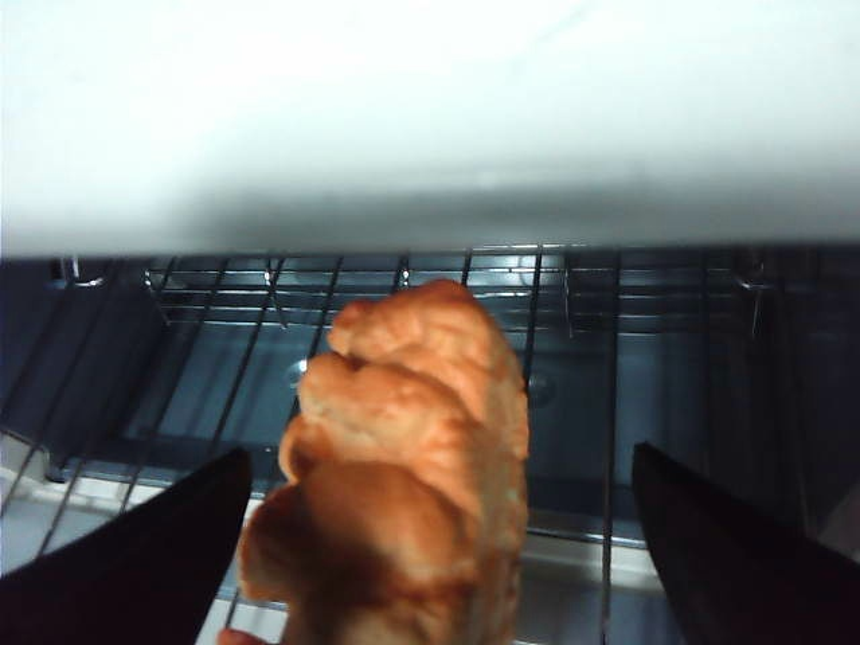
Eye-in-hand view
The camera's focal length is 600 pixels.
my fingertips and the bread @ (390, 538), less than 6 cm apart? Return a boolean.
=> true
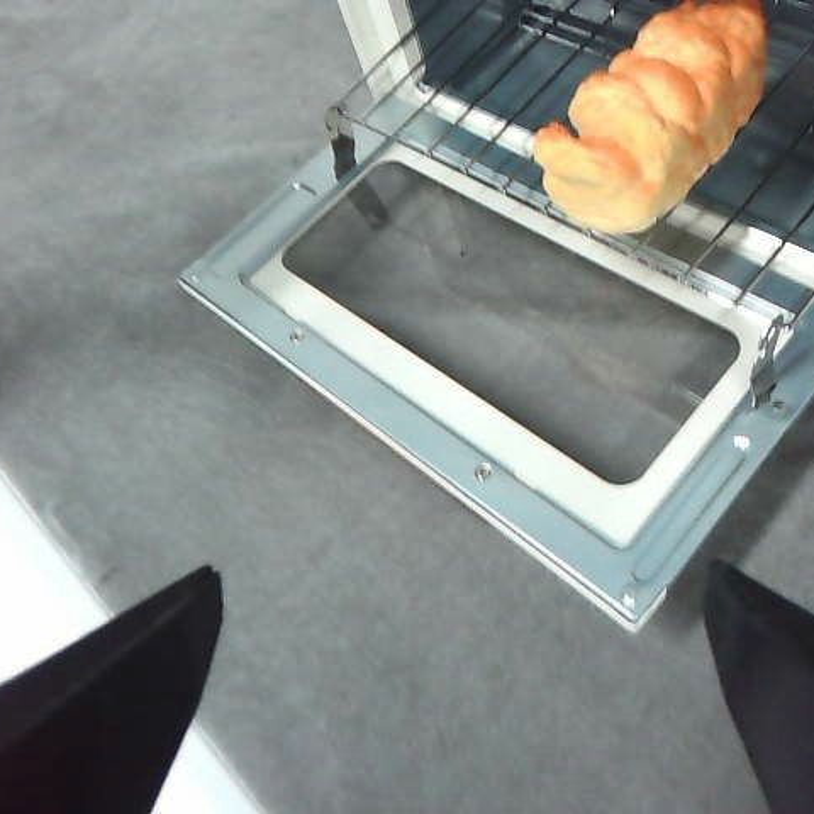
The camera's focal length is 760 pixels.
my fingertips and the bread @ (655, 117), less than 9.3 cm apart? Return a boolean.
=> false
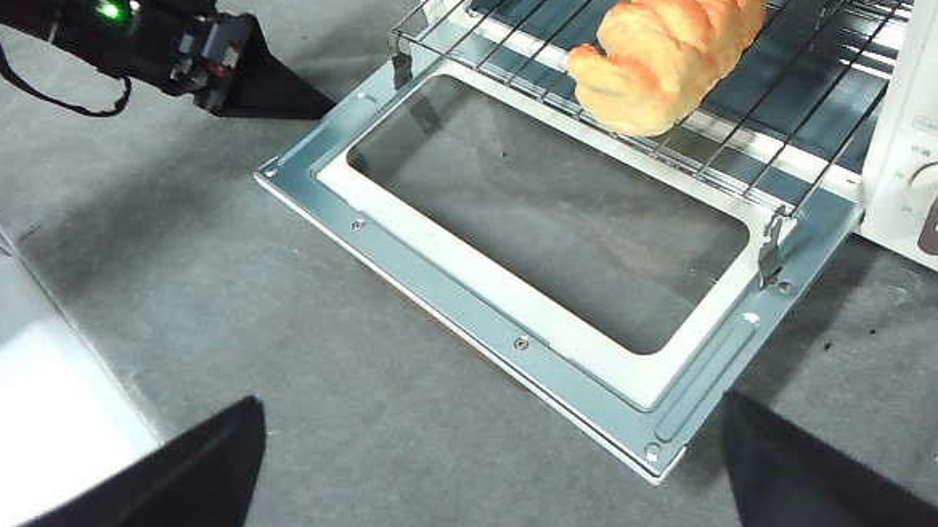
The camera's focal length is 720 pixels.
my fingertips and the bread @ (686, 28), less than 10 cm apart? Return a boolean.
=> false
